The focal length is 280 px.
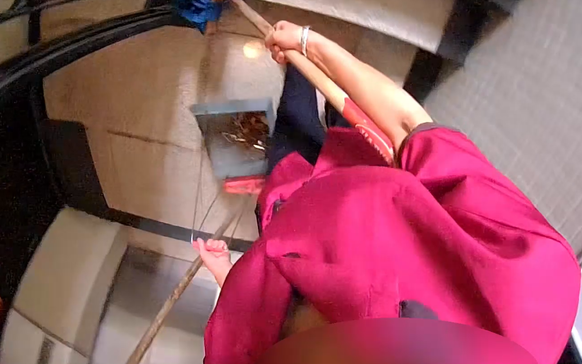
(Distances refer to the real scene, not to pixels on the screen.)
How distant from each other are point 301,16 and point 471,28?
2.262 ft

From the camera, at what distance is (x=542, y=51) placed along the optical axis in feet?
1.562

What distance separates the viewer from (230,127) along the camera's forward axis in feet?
3.717

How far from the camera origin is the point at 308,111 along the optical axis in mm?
709

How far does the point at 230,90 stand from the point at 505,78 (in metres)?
1.127

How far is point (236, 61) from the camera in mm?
1127

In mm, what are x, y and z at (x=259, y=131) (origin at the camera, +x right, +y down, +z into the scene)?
(-130, -205, 1118)

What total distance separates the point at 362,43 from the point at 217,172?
89.7 centimetres

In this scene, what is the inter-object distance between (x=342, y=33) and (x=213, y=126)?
67.2cm

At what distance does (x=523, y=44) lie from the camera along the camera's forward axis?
1.788ft

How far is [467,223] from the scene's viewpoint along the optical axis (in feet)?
0.459

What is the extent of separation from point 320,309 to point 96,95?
1704mm

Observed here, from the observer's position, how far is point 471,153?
22.6 centimetres

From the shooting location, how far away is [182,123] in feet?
4.280

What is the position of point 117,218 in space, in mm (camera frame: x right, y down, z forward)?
(-1389, 302, 1866)

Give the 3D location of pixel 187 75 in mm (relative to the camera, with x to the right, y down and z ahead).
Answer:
(-498, -478, 1153)

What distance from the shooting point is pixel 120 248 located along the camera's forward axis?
1.793 meters

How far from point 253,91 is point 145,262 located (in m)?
1.443
